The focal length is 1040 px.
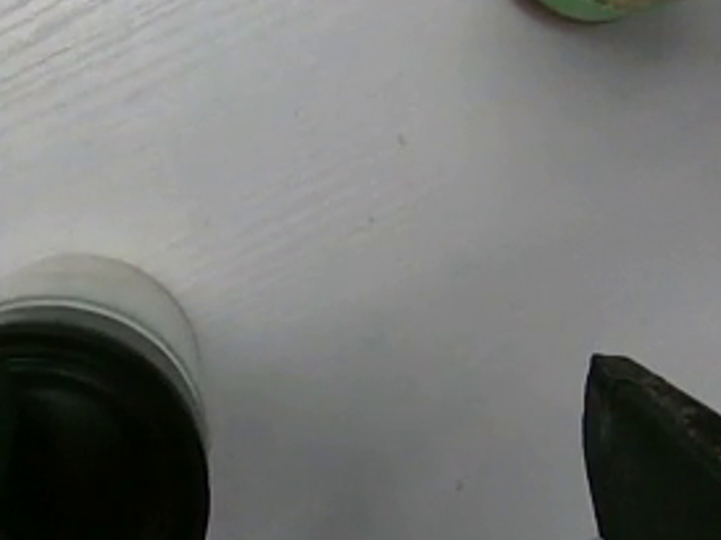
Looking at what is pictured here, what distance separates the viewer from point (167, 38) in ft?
0.904

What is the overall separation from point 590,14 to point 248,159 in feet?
0.324

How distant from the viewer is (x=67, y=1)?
270 millimetres

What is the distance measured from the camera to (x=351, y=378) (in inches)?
11.64

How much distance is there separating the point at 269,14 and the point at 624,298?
132mm

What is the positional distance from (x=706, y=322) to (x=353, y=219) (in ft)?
0.371

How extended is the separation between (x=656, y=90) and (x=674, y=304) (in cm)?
6.4

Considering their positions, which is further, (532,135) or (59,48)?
(532,135)

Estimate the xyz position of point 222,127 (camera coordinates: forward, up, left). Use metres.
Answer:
(0.281, 0.039, 0.038)

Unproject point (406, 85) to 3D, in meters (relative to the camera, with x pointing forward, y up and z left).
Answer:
(0.289, 0.052, -0.013)

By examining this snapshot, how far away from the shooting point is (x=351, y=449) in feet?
0.978

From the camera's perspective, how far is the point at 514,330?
0.303 metres

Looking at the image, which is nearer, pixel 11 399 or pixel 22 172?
pixel 11 399

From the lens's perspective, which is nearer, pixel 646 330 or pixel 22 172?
pixel 22 172

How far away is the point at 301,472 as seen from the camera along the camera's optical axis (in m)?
0.296

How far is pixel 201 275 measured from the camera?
0.284 meters

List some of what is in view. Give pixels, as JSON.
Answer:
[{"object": "black-capped clear jar", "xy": [56, 472]}]

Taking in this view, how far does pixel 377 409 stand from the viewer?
0.298 metres
